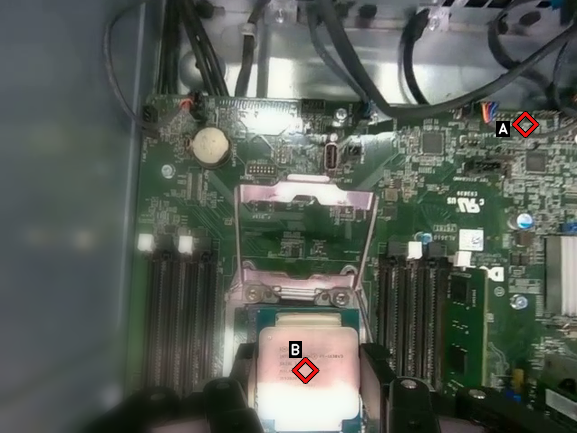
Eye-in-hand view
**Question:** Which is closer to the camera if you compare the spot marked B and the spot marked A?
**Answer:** the spot marked B

